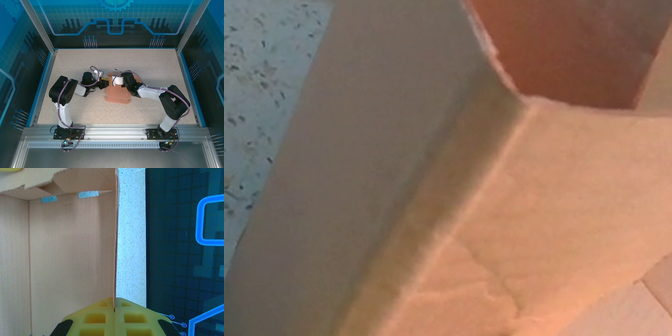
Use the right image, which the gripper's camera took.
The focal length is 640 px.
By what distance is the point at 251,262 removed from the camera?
0.114 meters

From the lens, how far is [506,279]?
80 mm

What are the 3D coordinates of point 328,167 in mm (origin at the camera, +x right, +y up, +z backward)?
(-17, 0, -89)

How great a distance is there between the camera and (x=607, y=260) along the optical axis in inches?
3.60

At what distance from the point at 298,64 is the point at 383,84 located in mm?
124

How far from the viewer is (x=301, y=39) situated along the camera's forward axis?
20.0cm

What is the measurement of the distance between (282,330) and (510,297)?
1.33 inches

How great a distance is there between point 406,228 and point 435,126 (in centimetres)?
1.1

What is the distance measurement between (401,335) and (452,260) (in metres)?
0.014

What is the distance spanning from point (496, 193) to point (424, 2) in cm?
2.3

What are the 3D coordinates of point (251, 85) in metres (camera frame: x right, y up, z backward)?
(-0.056, 0.024, -0.176)

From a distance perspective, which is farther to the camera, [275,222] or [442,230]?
[275,222]

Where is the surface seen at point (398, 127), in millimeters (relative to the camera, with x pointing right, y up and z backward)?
(-6, 4, -71)

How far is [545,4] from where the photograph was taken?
0.272 ft

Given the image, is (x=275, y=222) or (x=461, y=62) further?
(x=275, y=222)

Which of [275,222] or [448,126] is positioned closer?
[448,126]

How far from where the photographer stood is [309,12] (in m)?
0.211

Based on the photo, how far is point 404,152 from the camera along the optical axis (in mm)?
68

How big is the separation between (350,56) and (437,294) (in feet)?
0.121

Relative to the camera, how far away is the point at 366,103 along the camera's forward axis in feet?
0.266

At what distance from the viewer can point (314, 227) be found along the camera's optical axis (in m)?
0.089
